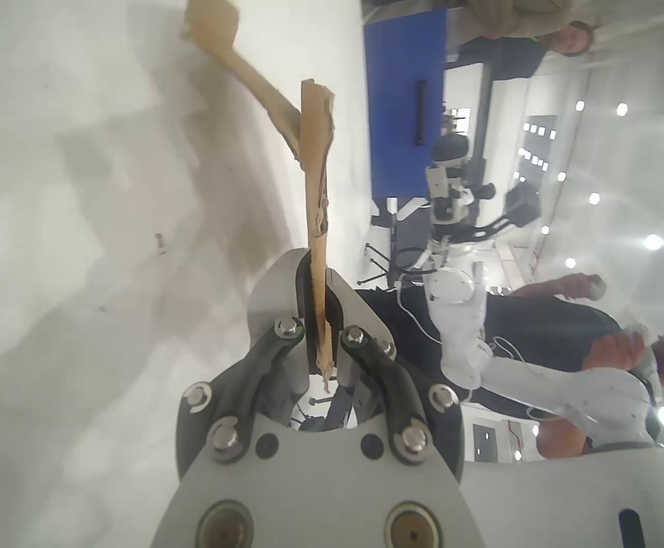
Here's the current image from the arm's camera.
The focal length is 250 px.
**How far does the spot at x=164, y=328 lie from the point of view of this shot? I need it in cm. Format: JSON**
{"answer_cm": 14.2}

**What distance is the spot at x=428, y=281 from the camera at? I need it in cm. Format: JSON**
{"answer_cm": 47.3}

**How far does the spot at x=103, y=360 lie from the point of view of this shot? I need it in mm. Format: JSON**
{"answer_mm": 114}

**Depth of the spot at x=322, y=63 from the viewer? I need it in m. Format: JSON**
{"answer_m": 0.302}

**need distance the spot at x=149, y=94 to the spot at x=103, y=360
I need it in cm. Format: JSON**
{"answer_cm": 13.7}

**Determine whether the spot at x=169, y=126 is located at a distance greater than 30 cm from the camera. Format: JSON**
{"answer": false}

